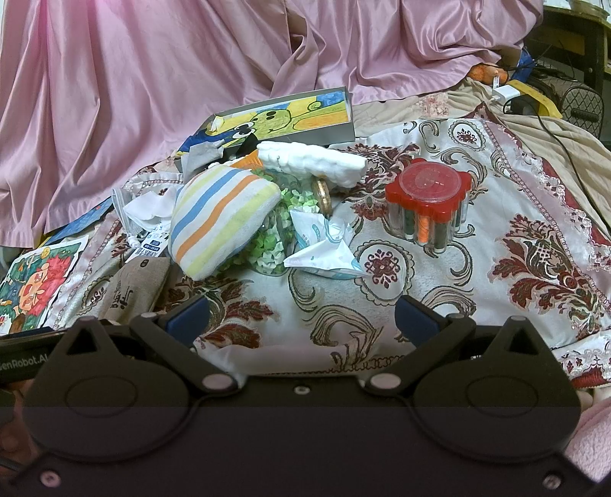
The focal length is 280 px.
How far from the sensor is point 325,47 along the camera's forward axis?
0.635m

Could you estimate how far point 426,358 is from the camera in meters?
0.065

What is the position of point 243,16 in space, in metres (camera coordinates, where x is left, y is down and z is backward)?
(0.160, -0.518, -0.508)

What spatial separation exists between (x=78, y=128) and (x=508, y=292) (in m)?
0.903

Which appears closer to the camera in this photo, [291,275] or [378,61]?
[291,275]

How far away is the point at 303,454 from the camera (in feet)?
0.126

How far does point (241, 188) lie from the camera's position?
261 millimetres

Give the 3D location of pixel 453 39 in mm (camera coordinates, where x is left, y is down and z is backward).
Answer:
(-370, -523, -551)

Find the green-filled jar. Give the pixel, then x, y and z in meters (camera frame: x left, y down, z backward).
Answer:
(275, 237), at (0.036, -0.002, -0.284)

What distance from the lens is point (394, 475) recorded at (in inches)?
1.31

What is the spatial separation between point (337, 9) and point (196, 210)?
65.7 cm

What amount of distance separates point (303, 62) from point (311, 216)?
56.3cm

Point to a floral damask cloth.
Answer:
[516,237]

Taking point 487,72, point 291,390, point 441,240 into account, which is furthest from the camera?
point 487,72

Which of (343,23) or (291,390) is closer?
(291,390)

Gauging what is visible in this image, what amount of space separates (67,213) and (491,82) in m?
1.125

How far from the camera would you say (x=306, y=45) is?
634 mm

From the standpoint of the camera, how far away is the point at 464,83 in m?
0.603

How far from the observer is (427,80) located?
0.625 m
